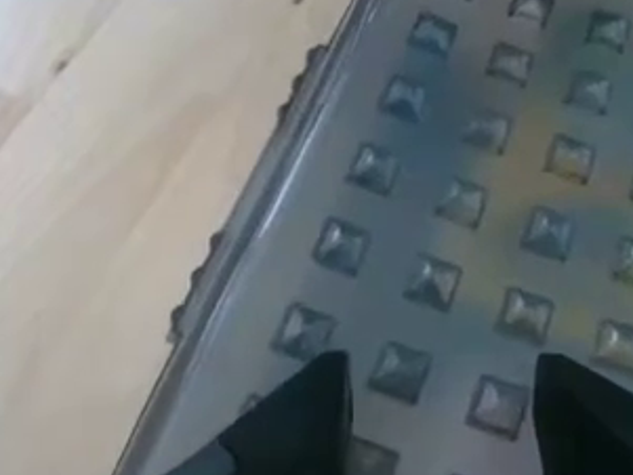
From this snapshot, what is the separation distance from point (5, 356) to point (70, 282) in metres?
0.023

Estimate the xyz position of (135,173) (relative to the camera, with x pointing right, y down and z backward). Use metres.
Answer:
(-0.049, -0.017, -0.192)

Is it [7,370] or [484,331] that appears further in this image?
[7,370]

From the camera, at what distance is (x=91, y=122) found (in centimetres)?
19.9

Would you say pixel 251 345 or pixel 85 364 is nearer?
pixel 251 345

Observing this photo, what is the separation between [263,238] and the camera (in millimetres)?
143

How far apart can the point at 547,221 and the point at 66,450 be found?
0.400ft

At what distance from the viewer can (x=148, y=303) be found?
0.176 metres

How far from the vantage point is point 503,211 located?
0.475 ft

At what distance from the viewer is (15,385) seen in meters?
0.168

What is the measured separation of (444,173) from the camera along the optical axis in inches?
5.84

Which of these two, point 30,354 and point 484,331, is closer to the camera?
point 484,331

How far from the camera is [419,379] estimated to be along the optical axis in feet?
0.431

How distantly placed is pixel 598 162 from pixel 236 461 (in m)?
0.113

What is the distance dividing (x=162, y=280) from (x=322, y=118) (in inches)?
2.38

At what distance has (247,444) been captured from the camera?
0.074m

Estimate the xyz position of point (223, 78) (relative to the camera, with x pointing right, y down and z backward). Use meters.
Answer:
(-0.026, -0.046, -0.204)

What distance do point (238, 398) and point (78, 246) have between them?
7.6 cm

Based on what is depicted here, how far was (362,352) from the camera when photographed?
134 mm

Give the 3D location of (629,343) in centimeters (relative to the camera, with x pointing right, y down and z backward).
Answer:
(6.4, 2.2, -13.3)

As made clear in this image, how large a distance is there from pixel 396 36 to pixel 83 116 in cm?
9.3
